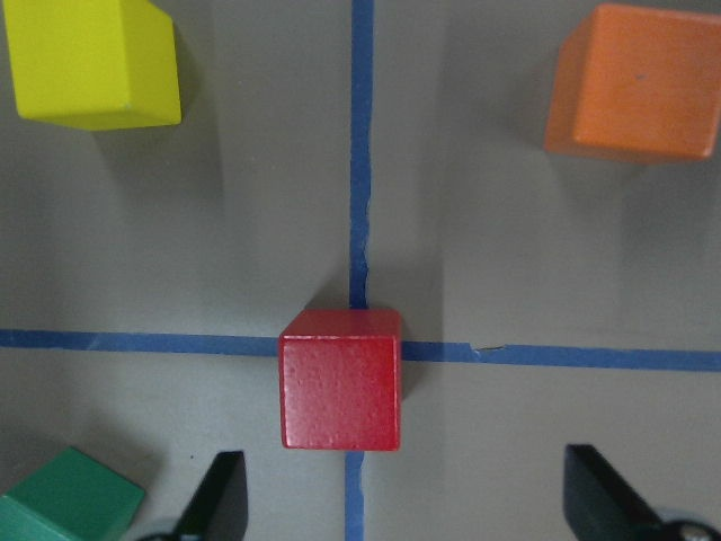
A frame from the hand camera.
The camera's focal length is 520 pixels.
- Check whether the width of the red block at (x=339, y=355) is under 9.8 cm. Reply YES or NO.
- YES.
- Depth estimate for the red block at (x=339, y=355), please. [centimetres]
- 21.0 cm.
